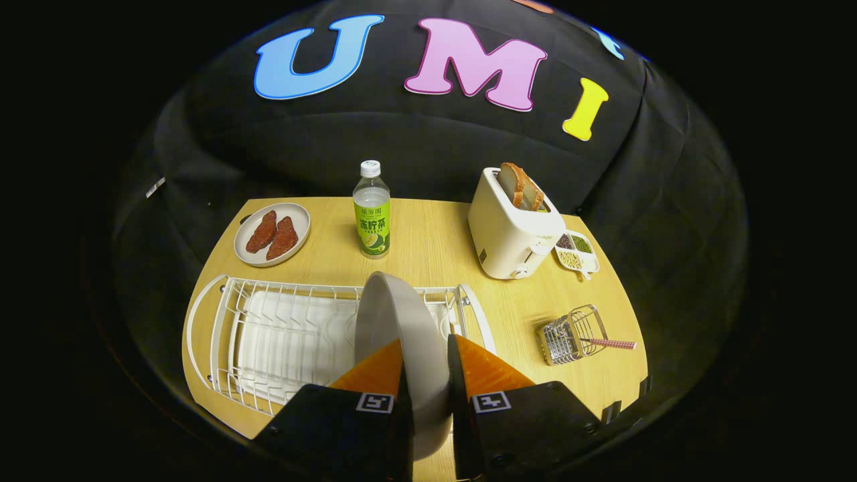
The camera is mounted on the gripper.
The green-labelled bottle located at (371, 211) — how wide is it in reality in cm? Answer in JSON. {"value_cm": 5.8}
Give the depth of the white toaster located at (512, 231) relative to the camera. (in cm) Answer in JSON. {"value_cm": 33.6}
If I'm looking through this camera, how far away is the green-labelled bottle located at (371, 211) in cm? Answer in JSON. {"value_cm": 33.3}
